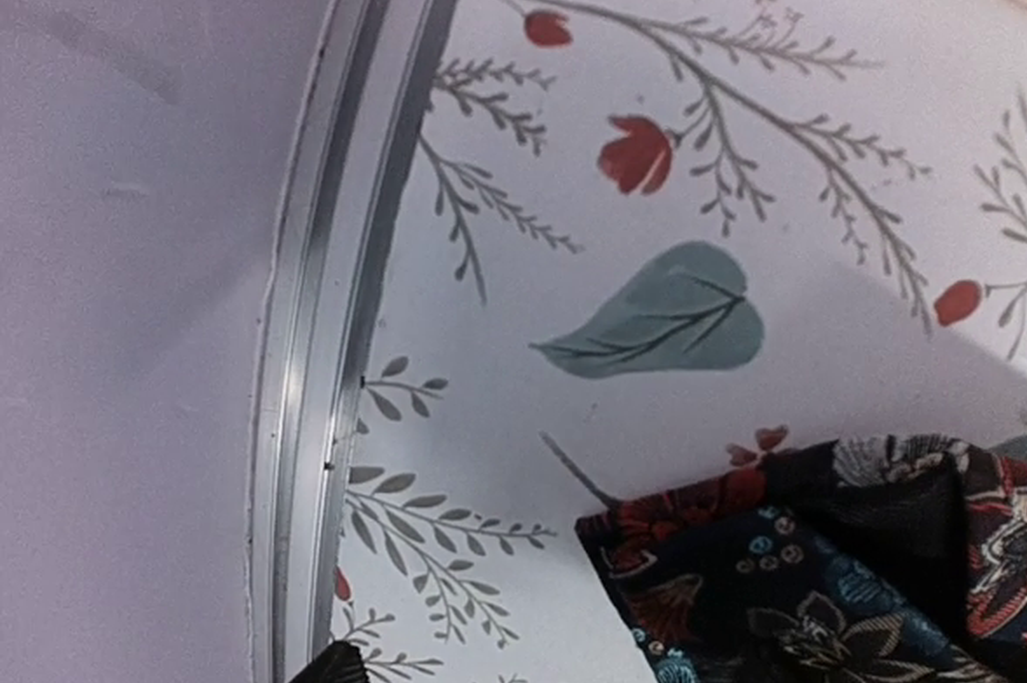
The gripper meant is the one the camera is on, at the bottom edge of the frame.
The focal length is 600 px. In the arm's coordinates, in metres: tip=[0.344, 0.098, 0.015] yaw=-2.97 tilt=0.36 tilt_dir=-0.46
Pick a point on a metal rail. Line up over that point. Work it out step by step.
Metal rail: pixel (306, 403)
Where the gripper would land: (574, 633)
Offset right in the image: about -0.084 m
Offset up in the image: about 0.030 m
Image right, in the arm's axes = (cos(yaw), sin(yaw)) = (cos(-2.97), sin(-2.97)) = (-0.985, -0.171)
Image up, in the arm's axes = (-sin(yaw), cos(yaw)) = (0.171, -0.985)
Move = offset right * image right + offset up * image up = -0.084 * (-0.985, -0.171) + 0.030 * (0.171, -0.985) = (0.088, -0.015) m
Target = tip + move = (0.344, 0.098) + (0.088, -0.015) = (0.432, 0.083) m
Distance to move = sqrt(0.088^2 + (-0.015)^2) = 0.089 m
Lined up before moving (within 0.02 m)? 0.089 >= 0.02, so no
